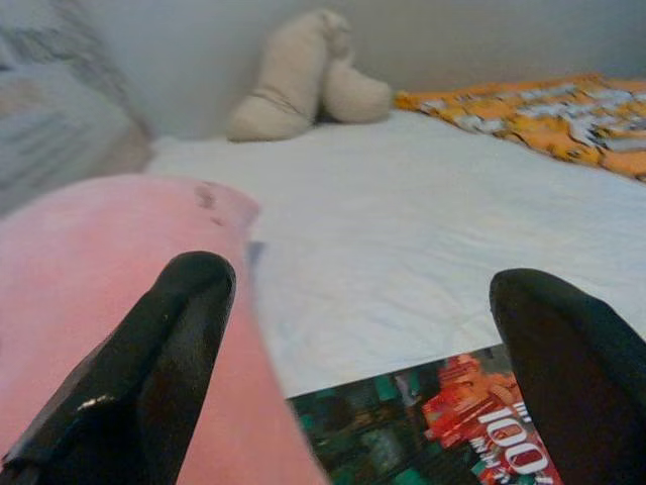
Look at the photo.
What's the depth of the surface at (x=315, y=208) in this frame? I need it in centimetres. Digits only.
Answer:
65.3
What's the depth of the surface at (x=540, y=161) in this frame? I need it in centimetres. Digits only.
Answer:
75.9
What's the depth of the surface at (x=295, y=371) in this frame? I need it in centimetres. Digits only.
Answer:
34.0
What's the depth of the surface at (x=571, y=396) in this frame? I need it in centimetres. Digits only.
Answer:
7.2
What's the depth of the surface at (x=244, y=222) in this frame? I need it in centimetres. Digits only.
Answer:
39.3
What's the depth of the surface at (x=433, y=119) in this frame? I need it in centimetres. Digits only.
Answer:
110.3
How far apart, point to point, are the surface at (x=502, y=388) and the surface at (x=295, y=371)? I need it in centimetres. Digits only.
Answer:
16.0
